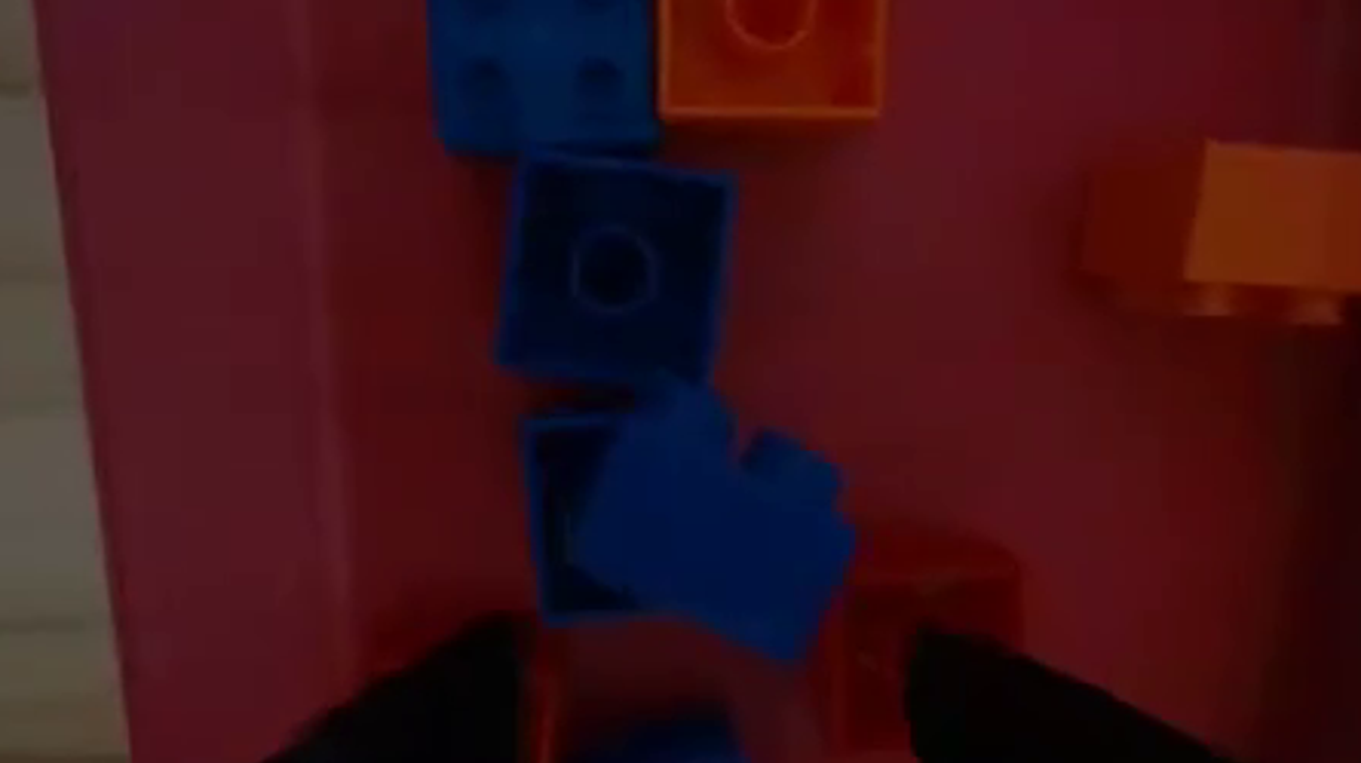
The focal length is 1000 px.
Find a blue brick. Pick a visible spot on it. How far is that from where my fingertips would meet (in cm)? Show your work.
Where the fingertips would meet: at (728, 649), depth: about 10.9 cm
Blue brick: at (611, 295), depth: about 15.0 cm
Ahead = object depth - fingertip depth = 15.0 - 10.9 = 4.1 cm
Right of the fingertips: about -1.4 cm
Down from the fingertips: about -4.6 cm
Total distance = sqrt(ahead^2 + right^2 + down^2) = sqrt(4.1^2 + (-1.4)^2 + (-4.6)^2) = 6.3 cm
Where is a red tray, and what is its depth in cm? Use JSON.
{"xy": [1040, 418], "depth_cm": 17.7}
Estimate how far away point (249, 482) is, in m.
0.153
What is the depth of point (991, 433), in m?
0.177
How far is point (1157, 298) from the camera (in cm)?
15.4
